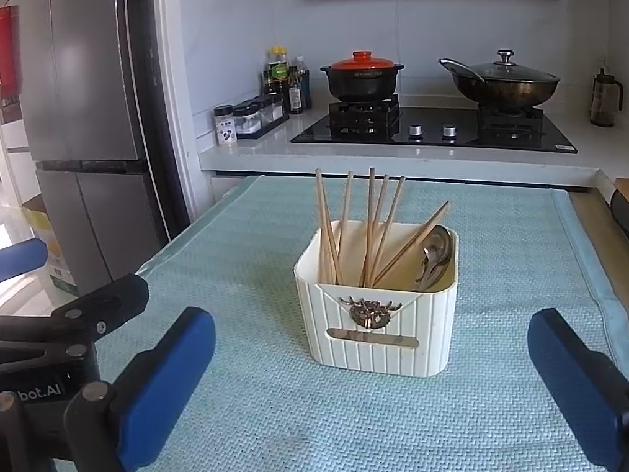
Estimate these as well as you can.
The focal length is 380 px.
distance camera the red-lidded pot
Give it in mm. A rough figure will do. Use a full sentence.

The red-lidded pot sits 1050 mm from the camera.

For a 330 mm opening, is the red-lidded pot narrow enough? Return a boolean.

True

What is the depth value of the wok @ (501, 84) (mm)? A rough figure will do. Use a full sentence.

The wok @ (501, 84) sits 906 mm from the camera.

